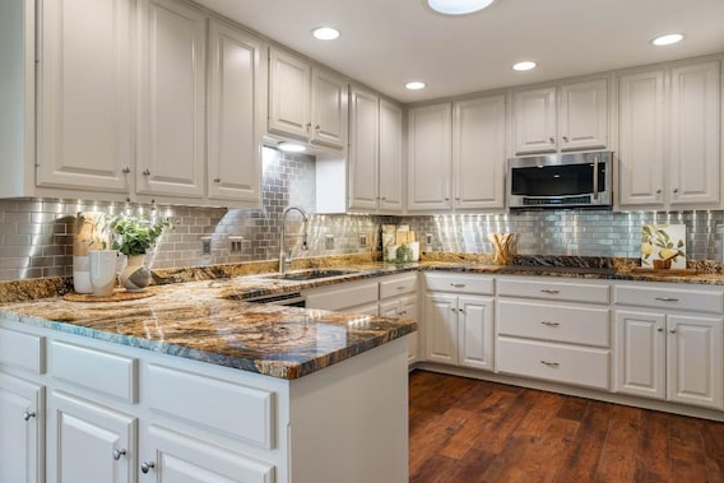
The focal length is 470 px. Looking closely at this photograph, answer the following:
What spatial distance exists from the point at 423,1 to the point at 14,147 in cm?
201

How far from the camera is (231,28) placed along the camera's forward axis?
2671 millimetres

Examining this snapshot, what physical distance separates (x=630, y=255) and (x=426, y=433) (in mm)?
2201

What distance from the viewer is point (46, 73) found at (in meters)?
1.86

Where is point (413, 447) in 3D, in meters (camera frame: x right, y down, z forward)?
(0.28, 1.12, 2.58)

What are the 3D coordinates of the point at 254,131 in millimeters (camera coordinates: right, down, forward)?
(-654, -666, 2842)

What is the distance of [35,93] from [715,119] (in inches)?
155

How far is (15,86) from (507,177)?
11.0ft

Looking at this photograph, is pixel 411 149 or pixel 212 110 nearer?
pixel 212 110

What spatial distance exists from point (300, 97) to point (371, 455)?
7.92 feet

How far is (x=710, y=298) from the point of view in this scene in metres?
2.94

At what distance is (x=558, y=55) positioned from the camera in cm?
321

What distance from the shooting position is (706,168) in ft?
10.6

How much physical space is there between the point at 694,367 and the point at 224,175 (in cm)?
312

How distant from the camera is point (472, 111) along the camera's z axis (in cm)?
412

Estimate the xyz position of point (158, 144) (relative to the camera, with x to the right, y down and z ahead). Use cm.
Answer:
(-100, -48, 230)

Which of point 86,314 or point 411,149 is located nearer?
point 86,314

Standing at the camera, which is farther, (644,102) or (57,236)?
(644,102)

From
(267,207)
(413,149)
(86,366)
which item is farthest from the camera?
(413,149)

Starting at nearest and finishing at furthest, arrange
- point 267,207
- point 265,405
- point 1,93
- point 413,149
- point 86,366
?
1. point 265,405
2. point 86,366
3. point 1,93
4. point 267,207
5. point 413,149

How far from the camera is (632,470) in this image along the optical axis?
236 centimetres

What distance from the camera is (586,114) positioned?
363 centimetres

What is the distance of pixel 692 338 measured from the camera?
2.99 m
